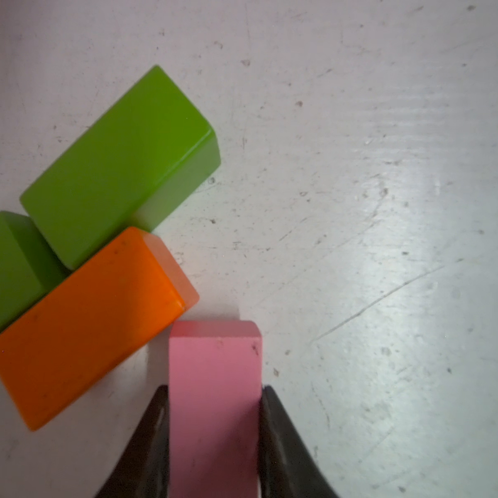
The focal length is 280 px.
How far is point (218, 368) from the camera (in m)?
0.084
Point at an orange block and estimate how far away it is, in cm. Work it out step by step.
Position in the image: (88, 328)
Edges: (57, 287), (118, 364)
Apparent size = sqrt((118 - 57)**2 + (364 - 287)**2) = 98 px
Physical size ~ 2.9 cm
Distance from the camera = focal length * physical size / apparent size = 280 * 2.9 / 98 = 8.3 cm
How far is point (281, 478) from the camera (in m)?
0.063
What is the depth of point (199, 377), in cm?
8.3
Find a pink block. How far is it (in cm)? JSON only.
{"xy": [214, 408], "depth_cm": 8.4}
